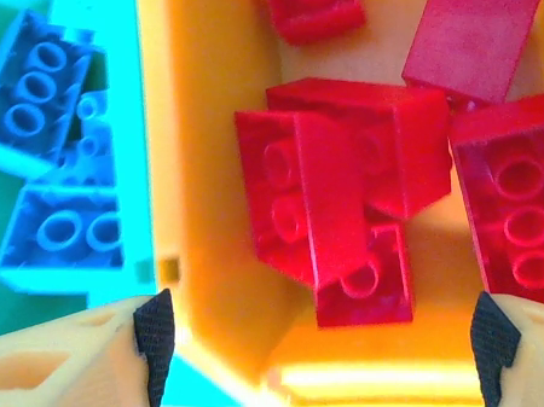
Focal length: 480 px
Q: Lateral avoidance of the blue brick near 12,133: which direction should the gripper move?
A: right
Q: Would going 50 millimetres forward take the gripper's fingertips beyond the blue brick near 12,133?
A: no
